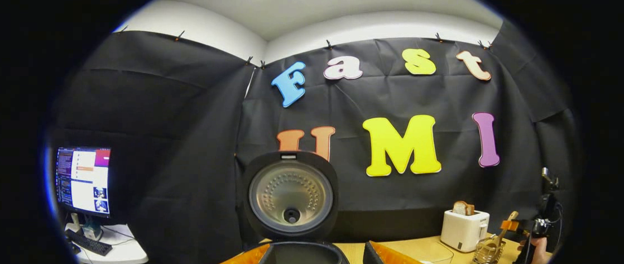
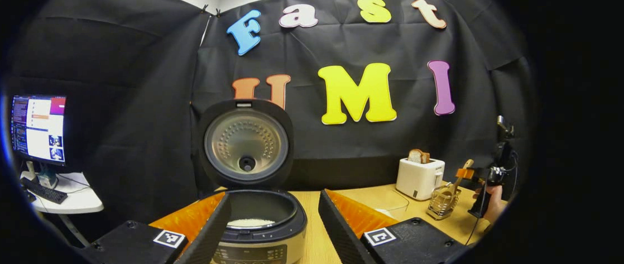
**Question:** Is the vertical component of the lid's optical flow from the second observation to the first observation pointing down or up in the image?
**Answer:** down

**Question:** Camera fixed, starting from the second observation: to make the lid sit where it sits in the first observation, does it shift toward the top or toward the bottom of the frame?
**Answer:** toward the bottom

